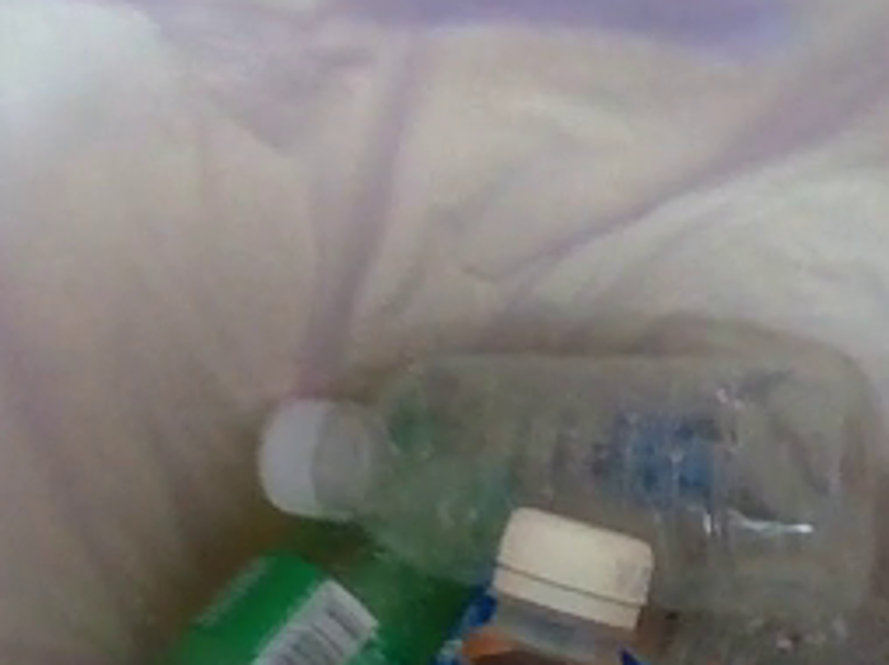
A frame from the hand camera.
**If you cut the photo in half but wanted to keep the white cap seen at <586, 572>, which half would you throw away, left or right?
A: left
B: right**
A

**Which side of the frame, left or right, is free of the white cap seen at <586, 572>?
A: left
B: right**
A

